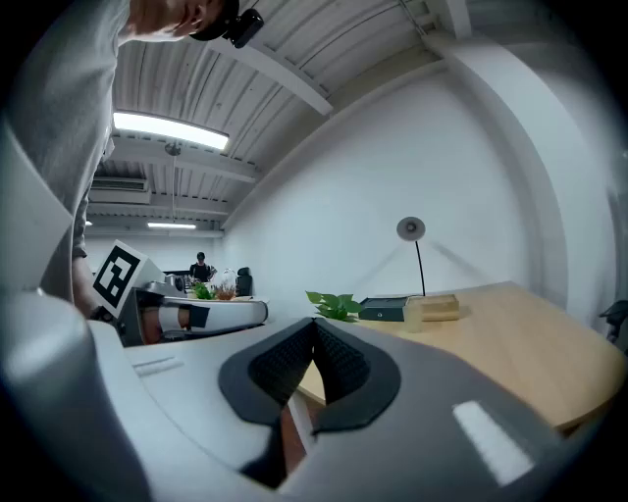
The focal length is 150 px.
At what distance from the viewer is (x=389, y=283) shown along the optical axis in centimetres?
105.8

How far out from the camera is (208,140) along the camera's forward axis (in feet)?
3.467

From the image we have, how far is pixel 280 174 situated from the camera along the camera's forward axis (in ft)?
6.610

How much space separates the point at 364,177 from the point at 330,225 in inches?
21.48

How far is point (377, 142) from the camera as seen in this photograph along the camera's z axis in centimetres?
107.6

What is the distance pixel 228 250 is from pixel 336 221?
3291mm

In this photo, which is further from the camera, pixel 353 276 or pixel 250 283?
pixel 250 283

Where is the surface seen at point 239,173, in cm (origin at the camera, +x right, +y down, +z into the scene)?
(-119.1, -120.2, 207.9)

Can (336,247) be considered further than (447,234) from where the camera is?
Yes

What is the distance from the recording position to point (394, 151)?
0.986 meters

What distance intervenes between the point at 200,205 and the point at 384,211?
3.696 metres

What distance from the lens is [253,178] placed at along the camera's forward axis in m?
2.266

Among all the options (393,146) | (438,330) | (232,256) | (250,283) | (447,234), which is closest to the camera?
(438,330)

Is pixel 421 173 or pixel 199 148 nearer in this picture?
pixel 421 173

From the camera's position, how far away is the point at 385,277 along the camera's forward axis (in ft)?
3.554

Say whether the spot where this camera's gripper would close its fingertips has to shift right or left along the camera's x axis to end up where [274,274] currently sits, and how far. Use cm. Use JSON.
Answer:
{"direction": "left", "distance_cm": 57.7}

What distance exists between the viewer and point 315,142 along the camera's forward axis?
155.7cm

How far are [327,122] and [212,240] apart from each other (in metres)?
4.508

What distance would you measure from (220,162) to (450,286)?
3017 mm

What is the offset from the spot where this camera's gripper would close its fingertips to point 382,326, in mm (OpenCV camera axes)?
(298, 287, 454)

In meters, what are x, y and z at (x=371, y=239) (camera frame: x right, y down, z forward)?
(0.465, -0.068, 1.162)

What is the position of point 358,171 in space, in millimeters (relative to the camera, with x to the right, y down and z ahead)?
(397, -693, 1215)

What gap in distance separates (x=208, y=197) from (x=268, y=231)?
210.5cm

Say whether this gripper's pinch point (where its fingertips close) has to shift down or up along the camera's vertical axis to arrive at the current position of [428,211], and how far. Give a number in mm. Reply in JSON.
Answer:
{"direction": "up", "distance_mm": 309}

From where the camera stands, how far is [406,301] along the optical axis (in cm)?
59.9

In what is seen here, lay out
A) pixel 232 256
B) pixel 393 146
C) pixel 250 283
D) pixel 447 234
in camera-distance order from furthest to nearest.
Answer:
pixel 232 256, pixel 250 283, pixel 393 146, pixel 447 234

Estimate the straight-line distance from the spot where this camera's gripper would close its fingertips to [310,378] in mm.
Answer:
374
